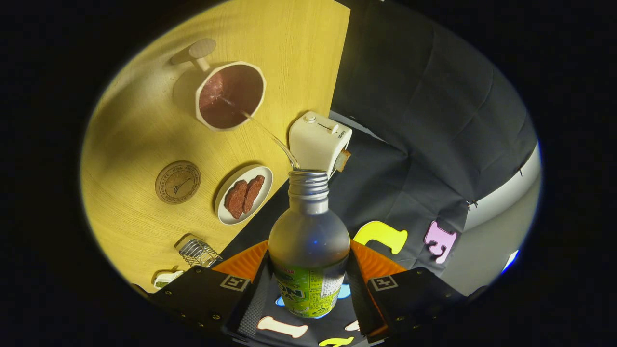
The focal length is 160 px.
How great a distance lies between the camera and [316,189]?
10.1 cm

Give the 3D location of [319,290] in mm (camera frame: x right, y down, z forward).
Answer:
(5, 101, 96)

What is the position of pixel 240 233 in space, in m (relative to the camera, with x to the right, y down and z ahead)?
(-0.329, 0.283, 0.628)

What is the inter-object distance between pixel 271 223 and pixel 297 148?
1.380ft

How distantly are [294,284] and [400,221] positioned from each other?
886 mm

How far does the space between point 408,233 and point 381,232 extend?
0.21m

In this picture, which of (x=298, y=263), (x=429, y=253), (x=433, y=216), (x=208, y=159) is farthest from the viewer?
(x=433, y=216)

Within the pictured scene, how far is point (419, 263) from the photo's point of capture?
2.253 ft

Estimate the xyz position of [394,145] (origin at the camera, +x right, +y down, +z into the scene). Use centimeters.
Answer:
(55.6, -27.0, 95.8)

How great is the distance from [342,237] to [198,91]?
0.525 ft

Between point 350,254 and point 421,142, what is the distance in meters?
1.00

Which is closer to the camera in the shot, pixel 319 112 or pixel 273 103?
pixel 273 103

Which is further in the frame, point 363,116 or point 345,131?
point 363,116

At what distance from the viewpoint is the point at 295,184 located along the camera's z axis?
10.3cm

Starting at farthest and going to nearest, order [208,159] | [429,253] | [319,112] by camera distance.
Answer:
[429,253] > [319,112] > [208,159]

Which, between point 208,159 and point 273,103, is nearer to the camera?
point 208,159

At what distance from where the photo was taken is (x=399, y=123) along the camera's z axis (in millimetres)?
789

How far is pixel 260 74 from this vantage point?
0.377 feet

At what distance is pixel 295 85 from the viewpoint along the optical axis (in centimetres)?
30.9

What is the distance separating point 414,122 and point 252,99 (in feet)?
3.00

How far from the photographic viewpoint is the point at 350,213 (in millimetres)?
763

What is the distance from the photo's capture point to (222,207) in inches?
13.24

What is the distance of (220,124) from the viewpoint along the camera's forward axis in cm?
12.0
